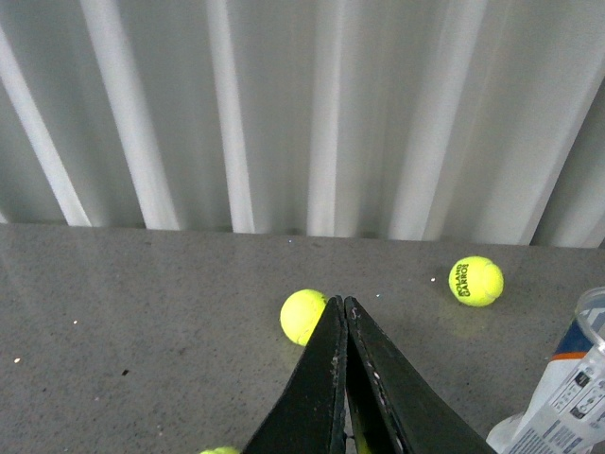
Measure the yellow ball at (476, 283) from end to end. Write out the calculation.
True size ≈ 6.7 cm
Endpoints: (476, 256), (476, 305)
Apparent size = 305 - 256 = 49 px
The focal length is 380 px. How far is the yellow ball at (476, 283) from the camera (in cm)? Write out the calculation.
Distance = focal length * true size / apparent size = 380 * 6.7 / 49 = 52.0 cm
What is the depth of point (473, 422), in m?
0.40
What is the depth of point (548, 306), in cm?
54.2
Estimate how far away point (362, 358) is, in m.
0.07
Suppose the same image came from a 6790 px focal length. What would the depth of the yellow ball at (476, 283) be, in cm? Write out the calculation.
Distance = focal length * true size / apparent size = 6790 * 6.7 / 49 = 928.4 cm
